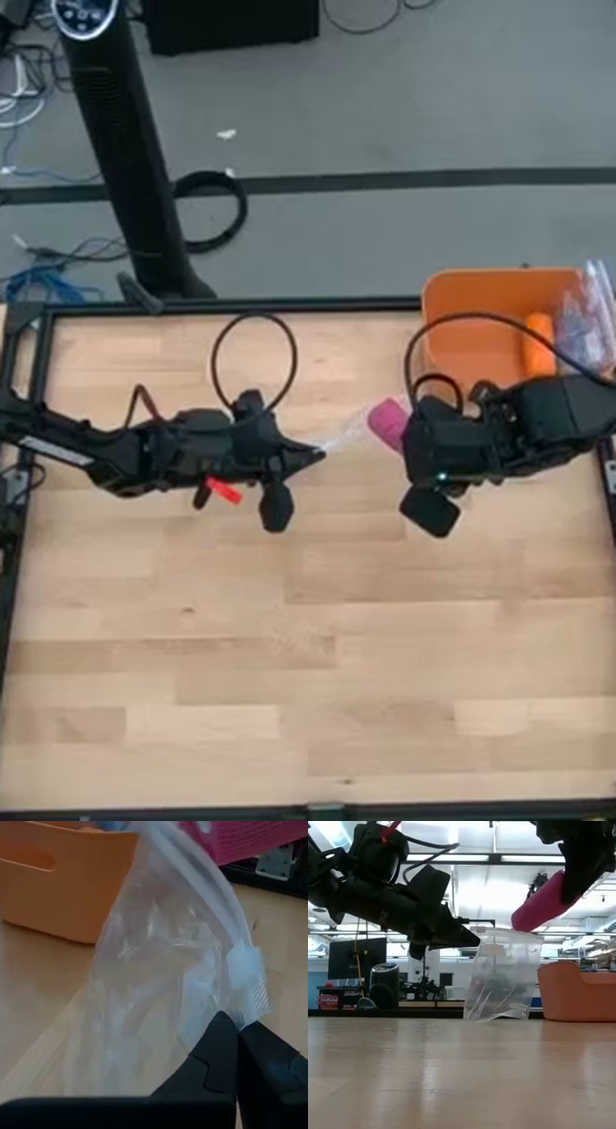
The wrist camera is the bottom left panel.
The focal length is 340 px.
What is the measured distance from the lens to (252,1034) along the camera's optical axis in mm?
84

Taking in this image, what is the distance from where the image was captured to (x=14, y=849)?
0.970ft

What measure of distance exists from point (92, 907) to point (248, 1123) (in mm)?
266

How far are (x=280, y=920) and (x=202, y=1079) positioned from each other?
1.319 feet

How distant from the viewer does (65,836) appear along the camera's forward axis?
0.876 ft

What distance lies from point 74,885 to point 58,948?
0.077 m

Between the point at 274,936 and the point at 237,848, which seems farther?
the point at 274,936

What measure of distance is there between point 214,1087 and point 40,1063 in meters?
0.211

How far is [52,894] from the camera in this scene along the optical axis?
1.030 ft

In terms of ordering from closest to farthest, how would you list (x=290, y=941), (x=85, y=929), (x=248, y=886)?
(x=85, y=929) → (x=290, y=941) → (x=248, y=886)

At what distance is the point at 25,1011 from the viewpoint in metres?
0.283

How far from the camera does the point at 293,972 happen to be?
339mm

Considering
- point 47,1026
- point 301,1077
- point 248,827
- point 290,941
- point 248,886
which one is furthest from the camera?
point 248,886

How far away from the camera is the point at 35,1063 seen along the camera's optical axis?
24.7 cm

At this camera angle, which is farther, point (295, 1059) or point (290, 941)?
point (290, 941)

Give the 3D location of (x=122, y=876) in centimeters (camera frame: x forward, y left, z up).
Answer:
(29.9, 2.7, 8.6)

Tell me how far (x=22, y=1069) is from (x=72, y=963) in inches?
4.64

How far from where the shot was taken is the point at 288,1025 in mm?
281

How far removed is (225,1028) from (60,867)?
0.243m

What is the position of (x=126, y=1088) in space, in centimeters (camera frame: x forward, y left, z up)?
(22.0, 1.7, -7.2)

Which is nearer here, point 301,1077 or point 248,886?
point 301,1077

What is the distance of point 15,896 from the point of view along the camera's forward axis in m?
0.335

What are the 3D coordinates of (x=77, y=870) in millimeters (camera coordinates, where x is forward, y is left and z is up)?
(287, 62, 86)
